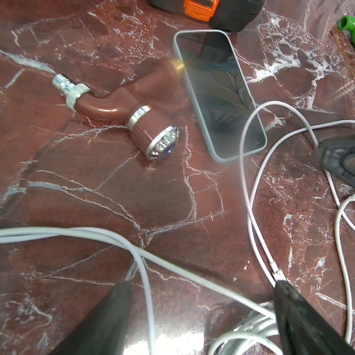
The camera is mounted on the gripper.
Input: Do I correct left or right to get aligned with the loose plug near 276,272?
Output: right
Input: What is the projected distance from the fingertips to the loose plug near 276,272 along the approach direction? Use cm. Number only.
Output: 8.0
